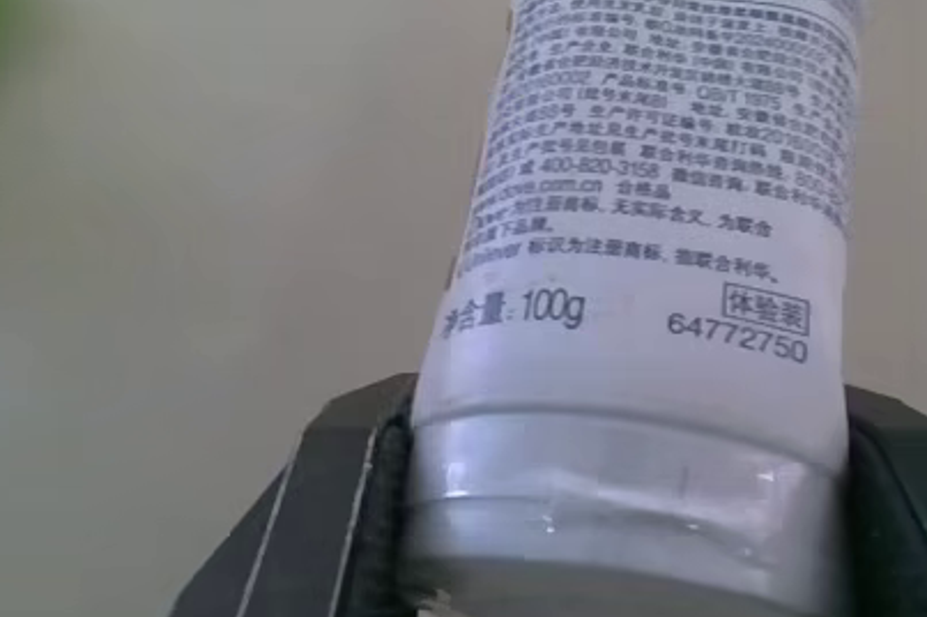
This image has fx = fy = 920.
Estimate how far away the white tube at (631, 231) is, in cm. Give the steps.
True span ≈ 3.6 cm
Edges: (465, 226), (844, 239)
Apparent span = sqrt((844 - 465)^2 + (239 - 226)^2) = 379 px
Distance = focal length * true span / apparent span = 920 * 3.6 / 379 = 8.7 cm
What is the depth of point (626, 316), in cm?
7.7
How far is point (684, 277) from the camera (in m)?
0.08
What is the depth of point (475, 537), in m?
0.07
